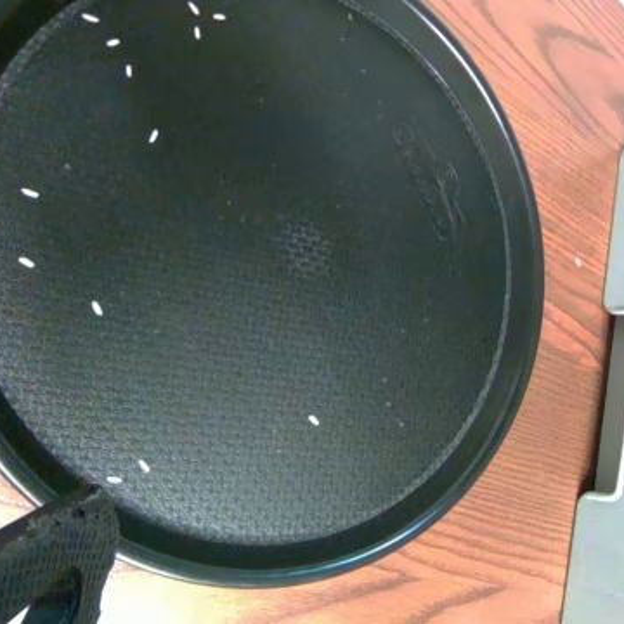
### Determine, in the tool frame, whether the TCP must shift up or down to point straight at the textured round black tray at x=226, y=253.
It's down.

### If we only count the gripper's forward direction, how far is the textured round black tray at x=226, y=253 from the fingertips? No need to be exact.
Approximately 21cm.

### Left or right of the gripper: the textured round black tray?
Going by the photo, left.

